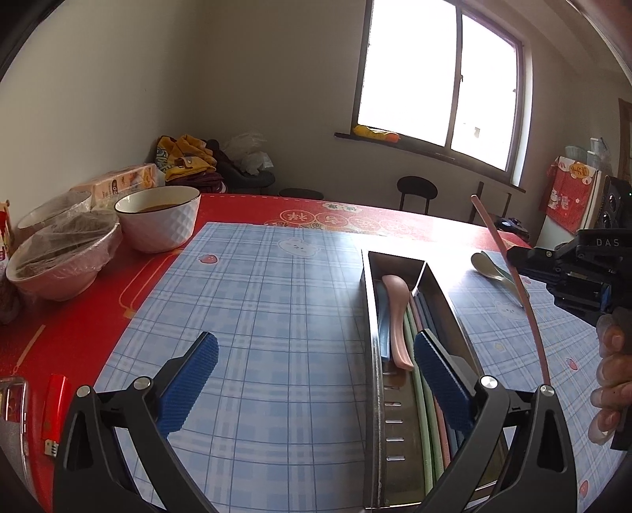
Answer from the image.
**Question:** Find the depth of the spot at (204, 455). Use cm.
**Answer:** 10.8 cm

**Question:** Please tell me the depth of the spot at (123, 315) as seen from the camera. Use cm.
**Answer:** 19.7 cm

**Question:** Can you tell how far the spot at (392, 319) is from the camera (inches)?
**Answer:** 9.3 in

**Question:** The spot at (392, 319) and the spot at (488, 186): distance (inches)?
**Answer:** 66.4 in

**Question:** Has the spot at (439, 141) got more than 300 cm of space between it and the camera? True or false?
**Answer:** false

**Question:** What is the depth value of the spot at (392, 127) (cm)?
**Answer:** 127.5 cm

